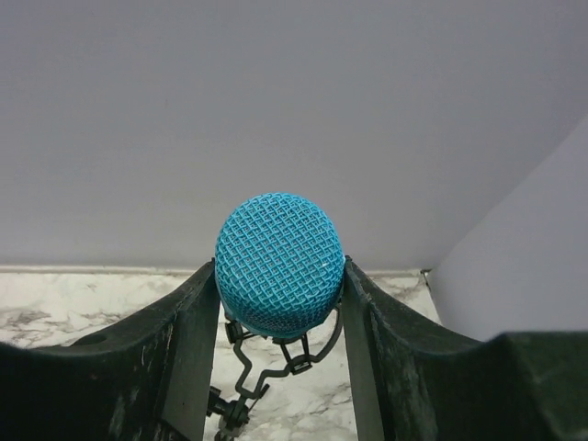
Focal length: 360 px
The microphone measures 5 cm across.
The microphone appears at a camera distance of 13 cm.
